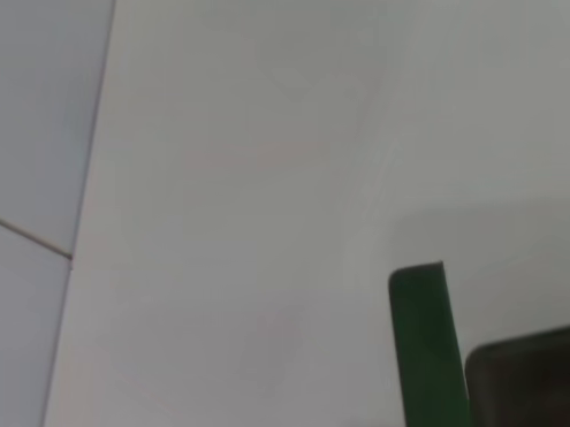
Of the two, the point at 289,291 and the point at 198,39, the farther is the point at 198,39.
The point at 73,422 is more remote from the camera than the point at 347,319 by 62 mm.
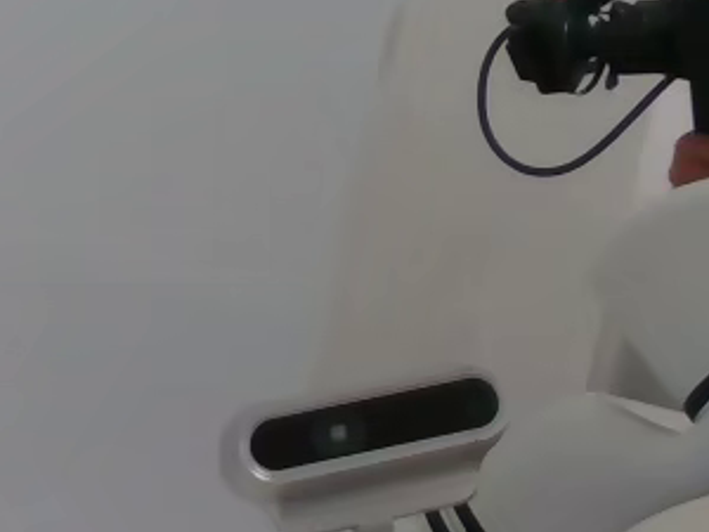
Of the two, the point at 315,292 and the point at 464,263, the farther is the point at 464,263.
The point at 561,334 is more remote from the camera than the point at 114,362 by 981 mm.
